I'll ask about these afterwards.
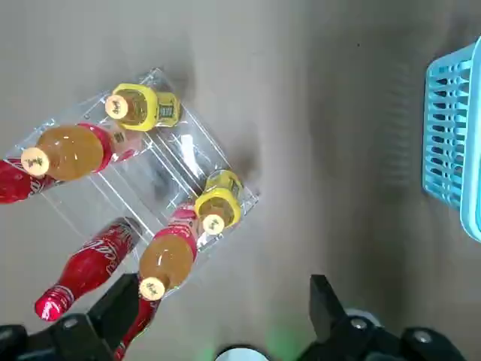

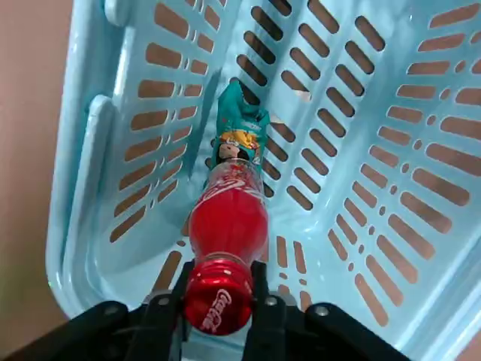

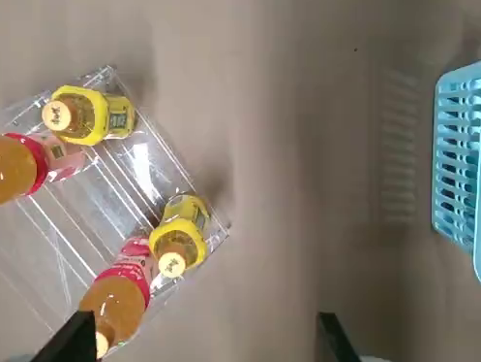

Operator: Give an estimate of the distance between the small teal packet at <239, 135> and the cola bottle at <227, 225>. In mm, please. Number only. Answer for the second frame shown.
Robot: 139
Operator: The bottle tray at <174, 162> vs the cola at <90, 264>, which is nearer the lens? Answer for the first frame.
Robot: cola
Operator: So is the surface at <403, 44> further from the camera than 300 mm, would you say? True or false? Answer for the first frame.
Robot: True.
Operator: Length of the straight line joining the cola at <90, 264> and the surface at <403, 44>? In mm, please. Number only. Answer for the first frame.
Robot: 612
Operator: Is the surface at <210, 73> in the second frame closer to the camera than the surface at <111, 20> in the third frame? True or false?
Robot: True.
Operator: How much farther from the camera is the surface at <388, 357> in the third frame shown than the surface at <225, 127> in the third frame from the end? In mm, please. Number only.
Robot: 100
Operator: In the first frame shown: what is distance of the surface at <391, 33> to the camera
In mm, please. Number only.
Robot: 520
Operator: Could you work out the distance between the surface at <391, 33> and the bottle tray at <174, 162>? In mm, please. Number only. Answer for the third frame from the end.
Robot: 468
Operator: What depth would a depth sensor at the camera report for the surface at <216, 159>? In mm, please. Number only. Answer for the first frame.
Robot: 580
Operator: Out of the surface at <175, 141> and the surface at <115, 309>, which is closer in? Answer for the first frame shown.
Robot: surface at <115, 309>
